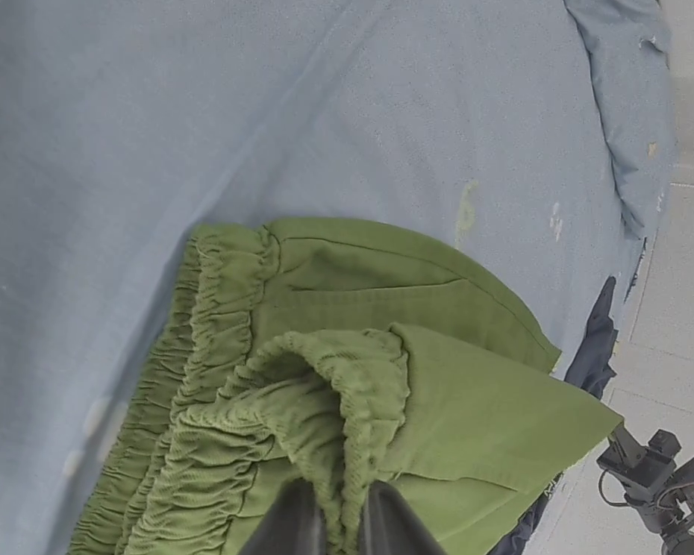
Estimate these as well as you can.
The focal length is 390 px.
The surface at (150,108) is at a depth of 114 millimeters.
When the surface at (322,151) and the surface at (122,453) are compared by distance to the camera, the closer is the surface at (122,453).
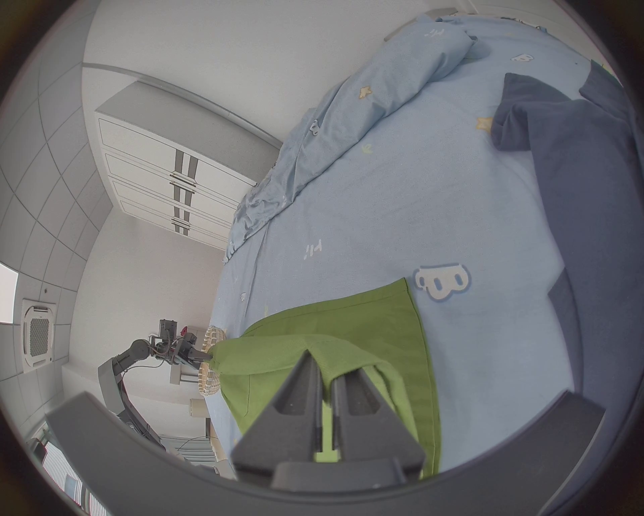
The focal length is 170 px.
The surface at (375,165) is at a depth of 272 millimeters.
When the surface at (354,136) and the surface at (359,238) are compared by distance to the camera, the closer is the surface at (359,238).
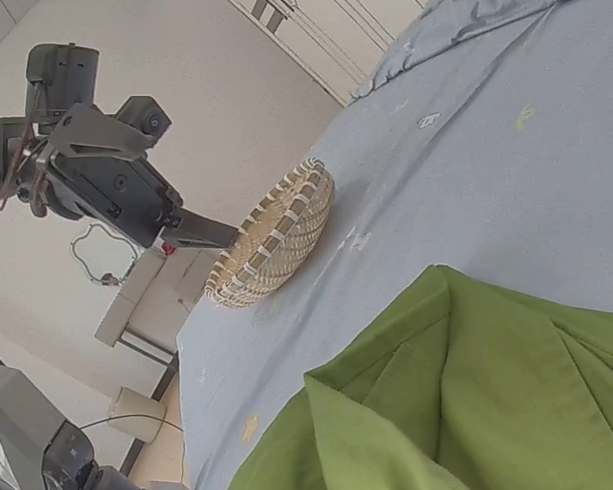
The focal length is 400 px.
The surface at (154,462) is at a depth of 2915 millimeters.
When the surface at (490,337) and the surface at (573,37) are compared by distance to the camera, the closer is the surface at (490,337).
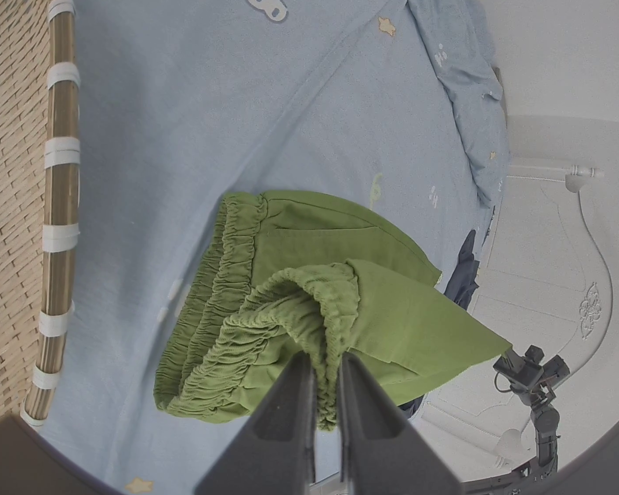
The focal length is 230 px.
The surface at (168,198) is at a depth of 134 millimeters.
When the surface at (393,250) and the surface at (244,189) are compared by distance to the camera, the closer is the surface at (244,189).
